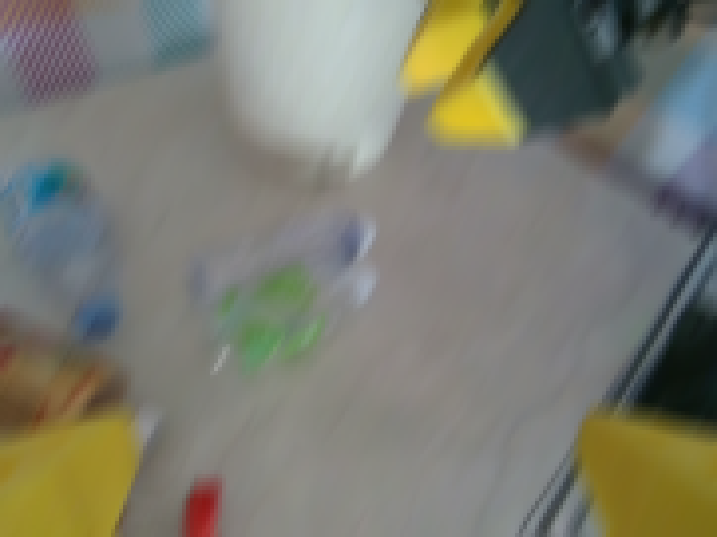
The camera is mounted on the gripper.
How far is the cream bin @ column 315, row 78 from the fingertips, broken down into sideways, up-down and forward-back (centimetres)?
3.5 centimetres left, 5.3 centimetres up, 38.6 centimetres forward
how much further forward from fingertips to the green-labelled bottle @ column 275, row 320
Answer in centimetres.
about 23.3 centimetres
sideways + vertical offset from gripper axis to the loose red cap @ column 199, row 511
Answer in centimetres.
9.9 centimetres left, 19.3 centimetres down
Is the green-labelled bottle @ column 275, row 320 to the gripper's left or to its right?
left
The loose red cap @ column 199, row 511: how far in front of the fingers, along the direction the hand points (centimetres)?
about 11.7 centimetres
